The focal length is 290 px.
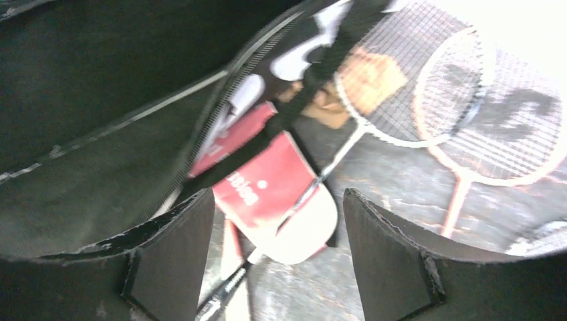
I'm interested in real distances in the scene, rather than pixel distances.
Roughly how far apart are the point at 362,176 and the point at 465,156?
0.133 metres

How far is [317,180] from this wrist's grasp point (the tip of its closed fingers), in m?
0.195

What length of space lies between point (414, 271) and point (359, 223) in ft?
0.158

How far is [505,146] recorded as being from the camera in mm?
367

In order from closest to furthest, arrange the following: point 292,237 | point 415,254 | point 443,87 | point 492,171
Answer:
1. point 415,254
2. point 292,237
3. point 492,171
4. point 443,87

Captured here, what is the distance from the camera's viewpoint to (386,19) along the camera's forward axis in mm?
423

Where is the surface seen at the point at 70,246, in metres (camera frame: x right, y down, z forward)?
(-0.155, 0.062, 0.210)

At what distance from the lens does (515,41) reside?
0.409 meters

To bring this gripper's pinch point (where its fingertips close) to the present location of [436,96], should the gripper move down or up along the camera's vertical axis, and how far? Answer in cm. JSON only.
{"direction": "up", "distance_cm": 10.4}

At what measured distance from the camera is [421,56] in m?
0.404

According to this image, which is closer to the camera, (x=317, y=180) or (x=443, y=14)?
(x=317, y=180)

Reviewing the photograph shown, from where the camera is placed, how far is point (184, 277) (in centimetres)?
10.2

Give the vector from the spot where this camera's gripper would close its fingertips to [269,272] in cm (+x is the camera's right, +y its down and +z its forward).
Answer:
(-1.4, 11.5, 19.3)

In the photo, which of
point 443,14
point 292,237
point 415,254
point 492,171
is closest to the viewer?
point 415,254

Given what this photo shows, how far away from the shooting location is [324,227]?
331 mm

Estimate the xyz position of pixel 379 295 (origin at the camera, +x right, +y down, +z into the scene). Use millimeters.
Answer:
(32, 44, 95)

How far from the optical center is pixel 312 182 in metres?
0.340

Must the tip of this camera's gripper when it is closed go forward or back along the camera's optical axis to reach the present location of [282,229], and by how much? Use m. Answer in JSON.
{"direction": "forward", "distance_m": 0.178}

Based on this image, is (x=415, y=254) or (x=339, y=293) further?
(x=339, y=293)

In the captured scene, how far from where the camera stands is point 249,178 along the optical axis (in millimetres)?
342

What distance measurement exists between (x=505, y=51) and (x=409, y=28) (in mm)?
136

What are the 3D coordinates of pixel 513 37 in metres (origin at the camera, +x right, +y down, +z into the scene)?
(0.331, -0.178, 0.411)

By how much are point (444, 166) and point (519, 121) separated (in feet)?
0.395

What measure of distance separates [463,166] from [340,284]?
0.698ft

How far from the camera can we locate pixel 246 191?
1.107ft

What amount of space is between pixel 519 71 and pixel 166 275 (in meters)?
0.502
